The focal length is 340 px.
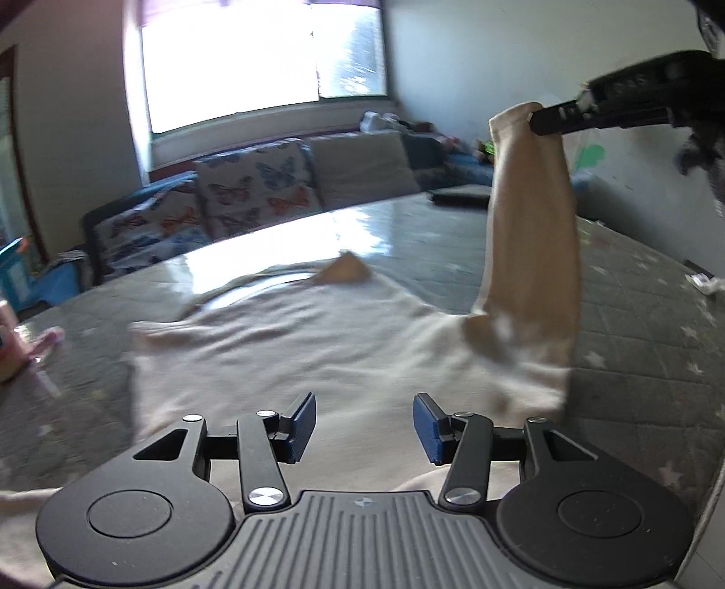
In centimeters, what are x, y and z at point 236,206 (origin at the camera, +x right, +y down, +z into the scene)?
(-66.3, -58.0, 158.3)

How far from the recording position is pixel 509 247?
22.7 cm

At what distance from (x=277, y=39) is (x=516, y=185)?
9.526 ft

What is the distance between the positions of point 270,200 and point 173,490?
177.2cm

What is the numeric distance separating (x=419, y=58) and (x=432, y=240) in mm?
2542

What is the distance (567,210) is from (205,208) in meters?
1.733

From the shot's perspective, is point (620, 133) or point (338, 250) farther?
point (620, 133)

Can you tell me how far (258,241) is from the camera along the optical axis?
0.535 meters

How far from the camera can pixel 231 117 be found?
2101 millimetres

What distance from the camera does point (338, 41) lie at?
2.159 meters

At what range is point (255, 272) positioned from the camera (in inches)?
16.99

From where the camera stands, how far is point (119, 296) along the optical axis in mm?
426

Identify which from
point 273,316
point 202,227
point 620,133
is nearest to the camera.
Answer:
point 273,316

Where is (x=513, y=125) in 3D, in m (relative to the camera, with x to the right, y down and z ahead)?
(0.103, -0.134, 0.189)

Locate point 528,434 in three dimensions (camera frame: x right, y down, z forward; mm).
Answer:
(45, 32, 82)

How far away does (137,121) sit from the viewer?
144.5 centimetres

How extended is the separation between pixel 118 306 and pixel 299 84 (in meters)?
2.671

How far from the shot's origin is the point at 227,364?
0.277m

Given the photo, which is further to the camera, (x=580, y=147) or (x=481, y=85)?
(x=481, y=85)

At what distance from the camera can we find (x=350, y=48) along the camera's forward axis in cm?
223.9

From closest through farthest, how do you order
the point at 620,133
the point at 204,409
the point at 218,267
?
the point at 204,409 < the point at 218,267 < the point at 620,133

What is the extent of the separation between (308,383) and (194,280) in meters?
0.289

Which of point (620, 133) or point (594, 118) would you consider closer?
point (594, 118)
